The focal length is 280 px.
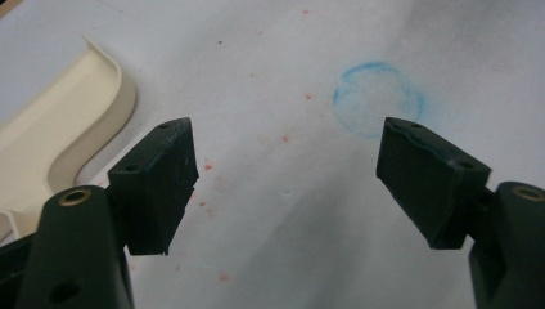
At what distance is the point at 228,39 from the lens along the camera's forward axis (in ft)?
0.648

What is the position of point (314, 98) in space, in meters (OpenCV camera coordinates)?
(0.024, -0.031, 0.157)

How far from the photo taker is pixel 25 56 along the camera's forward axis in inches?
10.09

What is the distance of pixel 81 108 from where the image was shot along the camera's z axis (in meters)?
0.201

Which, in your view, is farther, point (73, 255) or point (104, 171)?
point (104, 171)

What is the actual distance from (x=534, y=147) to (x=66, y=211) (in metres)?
0.173

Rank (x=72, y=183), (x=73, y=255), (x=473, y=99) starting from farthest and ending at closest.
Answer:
1. (x=72, y=183)
2. (x=473, y=99)
3. (x=73, y=255)

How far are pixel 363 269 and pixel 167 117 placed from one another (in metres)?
0.141

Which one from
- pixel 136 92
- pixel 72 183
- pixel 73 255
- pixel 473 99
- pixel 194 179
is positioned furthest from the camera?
pixel 136 92

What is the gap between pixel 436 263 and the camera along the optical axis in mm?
109

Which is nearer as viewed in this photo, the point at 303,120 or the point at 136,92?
the point at 303,120

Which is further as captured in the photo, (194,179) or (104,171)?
(104,171)

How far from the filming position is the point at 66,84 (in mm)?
216

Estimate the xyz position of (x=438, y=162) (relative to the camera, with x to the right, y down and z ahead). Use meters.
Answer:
(0.043, 0.002, 0.070)

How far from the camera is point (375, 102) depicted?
0.482ft

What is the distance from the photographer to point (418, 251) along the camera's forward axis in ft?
0.370

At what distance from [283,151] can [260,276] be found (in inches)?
2.43

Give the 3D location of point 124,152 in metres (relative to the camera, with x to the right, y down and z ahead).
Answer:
(-0.092, -0.001, 0.174)

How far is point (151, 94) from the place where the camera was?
191 millimetres

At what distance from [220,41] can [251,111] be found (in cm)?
6.9

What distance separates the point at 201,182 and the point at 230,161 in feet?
0.064

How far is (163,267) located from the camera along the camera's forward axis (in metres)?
0.135

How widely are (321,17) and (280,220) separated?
136 millimetres
